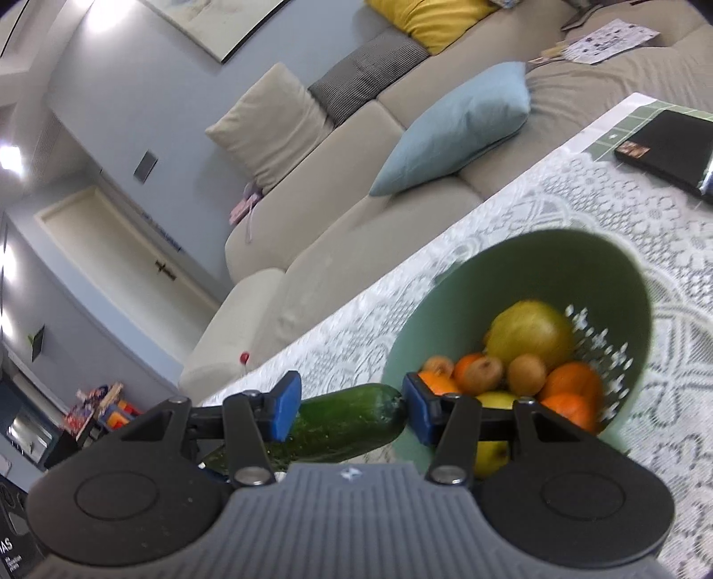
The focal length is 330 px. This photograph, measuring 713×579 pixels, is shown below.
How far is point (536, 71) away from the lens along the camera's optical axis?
2.325 ft

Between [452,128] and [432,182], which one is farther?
[432,182]

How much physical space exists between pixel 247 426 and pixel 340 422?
0.058m

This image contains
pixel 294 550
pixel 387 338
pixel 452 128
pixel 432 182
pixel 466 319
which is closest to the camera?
pixel 294 550

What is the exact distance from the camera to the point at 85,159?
2.219m

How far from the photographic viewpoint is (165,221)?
5.205ft

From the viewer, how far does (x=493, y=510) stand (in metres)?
0.046

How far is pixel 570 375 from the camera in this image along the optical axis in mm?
170

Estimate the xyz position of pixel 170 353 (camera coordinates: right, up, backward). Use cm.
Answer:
(-142.8, -42.7, -234.7)

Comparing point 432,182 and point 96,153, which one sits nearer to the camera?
point 432,182

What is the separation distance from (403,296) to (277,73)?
3.949ft

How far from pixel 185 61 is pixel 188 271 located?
83.57 inches

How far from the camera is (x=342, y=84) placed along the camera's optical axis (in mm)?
1122

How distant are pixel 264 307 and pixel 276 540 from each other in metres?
1.140

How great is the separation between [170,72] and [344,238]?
129.6cm

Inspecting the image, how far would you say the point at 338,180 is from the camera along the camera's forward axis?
1225 millimetres

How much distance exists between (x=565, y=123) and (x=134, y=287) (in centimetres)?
293.9

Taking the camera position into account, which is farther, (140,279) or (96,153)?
(140,279)

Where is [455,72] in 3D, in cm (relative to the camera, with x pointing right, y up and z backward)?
(38.4, 83.8, -98.0)

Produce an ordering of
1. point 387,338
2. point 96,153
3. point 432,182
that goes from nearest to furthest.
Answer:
point 387,338 → point 432,182 → point 96,153

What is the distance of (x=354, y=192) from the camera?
1.220 m

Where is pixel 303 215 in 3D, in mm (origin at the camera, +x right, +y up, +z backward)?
(-191, 339, -1302)

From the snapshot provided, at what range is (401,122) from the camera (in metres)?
1.109
